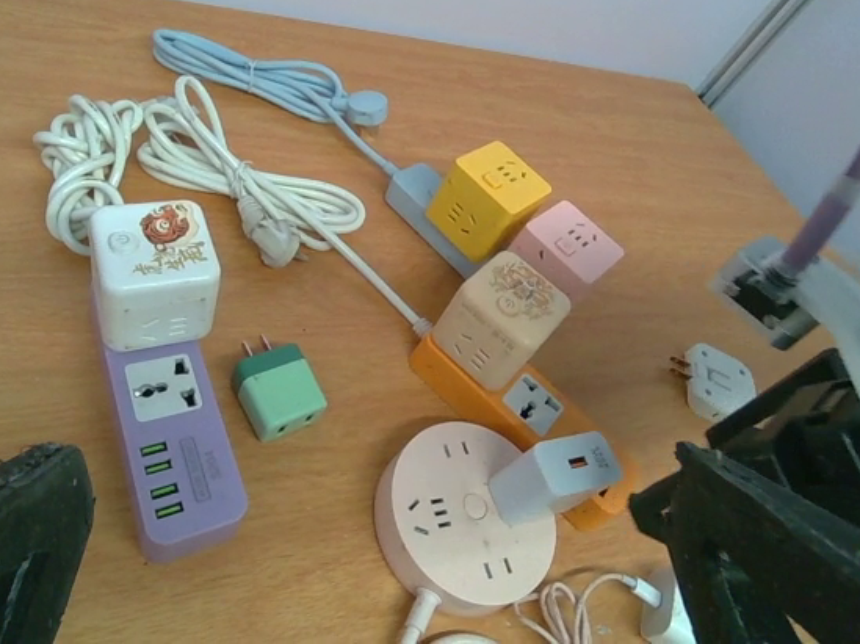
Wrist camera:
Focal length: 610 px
(1) Where would you grab the plug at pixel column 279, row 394, its right or left side, to pull it out toward the nearest side edge of the image?
Solution: Left.
(2) If image x increased to the left instead, would the x of the orange power strip minus the x of the plug be negative or positive?
Solution: Negative.
(3) If I rotate the picture 270 degrees clockwise, is the gripper above or below the orange power strip?
Solution: Below.
